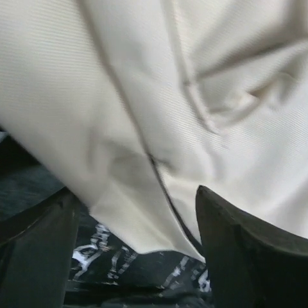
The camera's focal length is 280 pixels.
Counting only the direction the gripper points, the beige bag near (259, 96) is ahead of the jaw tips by 5.0 centimeters.
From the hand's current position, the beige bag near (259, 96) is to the right.
